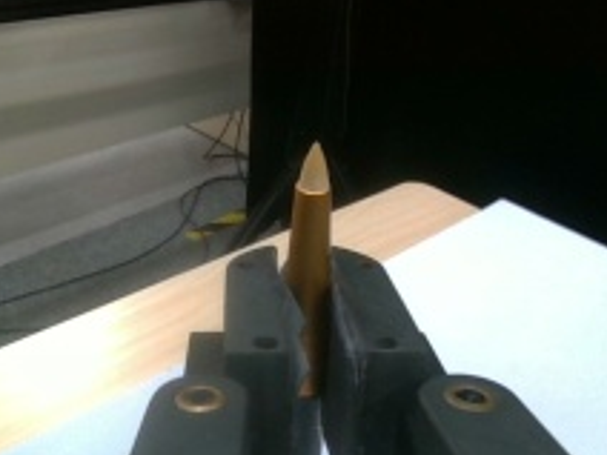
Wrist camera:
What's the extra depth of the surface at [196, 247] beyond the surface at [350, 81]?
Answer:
Roughly 0.25 metres.
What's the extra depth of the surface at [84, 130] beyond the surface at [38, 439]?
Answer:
Roughly 1.24 metres.
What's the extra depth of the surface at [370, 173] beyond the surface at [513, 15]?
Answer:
Roughly 0.42 metres.
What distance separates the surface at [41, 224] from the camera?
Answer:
Roughly 1.69 metres.
